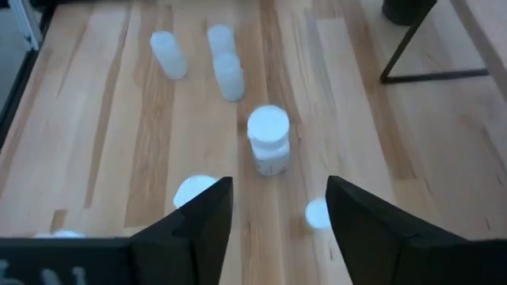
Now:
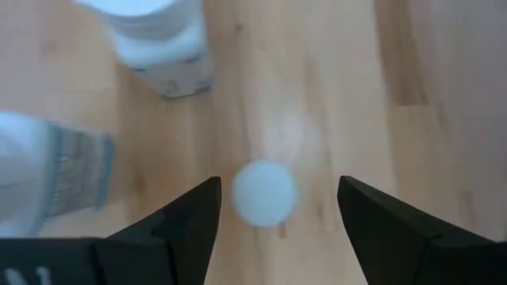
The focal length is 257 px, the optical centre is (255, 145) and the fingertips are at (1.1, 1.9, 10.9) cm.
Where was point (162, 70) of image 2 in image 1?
[269, 161]
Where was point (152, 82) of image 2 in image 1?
[263, 167]
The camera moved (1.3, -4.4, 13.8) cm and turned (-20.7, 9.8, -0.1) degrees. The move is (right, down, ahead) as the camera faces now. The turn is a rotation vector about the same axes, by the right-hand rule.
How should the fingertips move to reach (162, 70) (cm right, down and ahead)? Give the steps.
In image 1: (269, 161)
Lens distortion: small
Corrected for the turn = (269, 161) rotated by (20.7, -9.8, 0.1) degrees = (224, 65)
Parallax in x = 224 - 162 = 62 px
Pixels from centre = 224 - 255 = -31 px
Depth = (focal length * move right - pixels from centre * move ahead) / parallax = (257 * 1.3 - (-31) * 13.8) / 62 = (334.1 - (-427.8)) / 62 = 761.9 / 62 = 12.3 cm
Right of the camera = (x - centre x) * depth / focal length = (162 - 255) * 12.3 / 257 = -4.5 cm
Down from the camera = (y - centre y) * depth / focal length = (70 - 145) * 12.3 / 257 = -3.6 cm
From the fingertips = (right, down, depth) - fingertips = (-4.5, -3.6, 12.3) - (1.1, 1.9, 10.9) = (-5.6, -5.5, 1.4) cm
Would closing now pinch that exact spot? no
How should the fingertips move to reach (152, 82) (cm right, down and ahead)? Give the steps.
In image 1: (263, 167)
Lens distortion: small
Corrected for the turn = (263, 167) rotated by (20.7, -9.8, 0.1) degrees = (218, 72)
Parallax in x = 218 - 152 = 66 px
Pixels from centre = 218 - 255 = -37 px
Depth = (focal length * move right - pixels from centre * move ahead) / parallax = (257 * 1.3 - (-37) * 13.8) / 66 = (334.1 - (-510.6)) / 66 = 844.7 / 66 = 12.8 cm
Right of the camera = (x - centre x) * depth / focal length = (152 - 255) * 12.8 / 257 = -5.1 cm
Down from the camera = (y - centre y) * depth / focal length = (82 - 145) * 12.8 / 257 = -3.1 cm
From the fingertips = (right, down, depth) - fingertips = (-5.1, -3.1, 12.8) - (1.1, 1.9, 10.9) = (-6.2, -5.0, 1.9) cm
Would closing now pinch that exact spot? no
